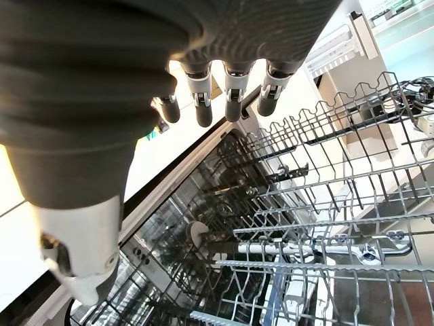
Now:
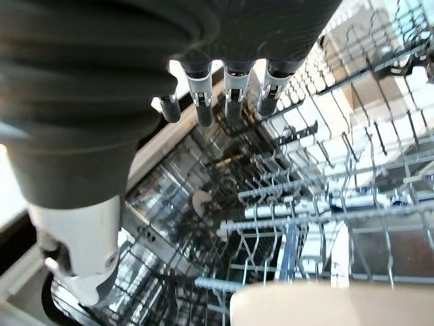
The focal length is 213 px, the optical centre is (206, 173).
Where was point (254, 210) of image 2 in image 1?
[247, 246]
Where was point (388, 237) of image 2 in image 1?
[358, 286]
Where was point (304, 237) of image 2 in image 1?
[289, 279]
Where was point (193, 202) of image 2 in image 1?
[191, 232]
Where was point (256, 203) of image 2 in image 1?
[249, 240]
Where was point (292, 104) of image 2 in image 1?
[286, 148]
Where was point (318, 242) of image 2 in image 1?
[301, 284]
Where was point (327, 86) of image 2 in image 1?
[317, 137]
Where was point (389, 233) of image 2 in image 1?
[359, 281]
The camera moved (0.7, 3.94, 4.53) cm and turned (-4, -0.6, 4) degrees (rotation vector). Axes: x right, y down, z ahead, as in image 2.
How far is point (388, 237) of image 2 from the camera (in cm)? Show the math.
Match in image 1: (358, 286)
Lens distortion: small
With the camera's turn undone = (358, 286) rotated by (4, 0.6, -4) degrees = (363, 258)
Shift in x = 363 - 388 = -25 px
Pixels from centre = 363 - 206 = 157 px
Depth = (focal length * move right - pixels from centre * move ahead) / shift = (213 * 0.7 - 157 * 4.53) / (-25) = (149.1 - 711.21) / (-25) = -562.11 / (-25) = 22.5 cm
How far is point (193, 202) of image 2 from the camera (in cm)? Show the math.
Match in image 1: (191, 232)
Lens distortion: small
With the camera's turn undone = (191, 232) rotated by (4, 0.6, -4) degrees = (197, 217)
Shift in y = 217 - 202 = 15 px
Pixels from centre = 217 - 173 = 44 px
Depth = (focal length * move down - pixels from centre * move ahead) / shift = (213 * 3.94 - 44 * 4.53) / 15 = (839.22 - 199.32) / 15 = 639.9 / 15 = 42.7 cm
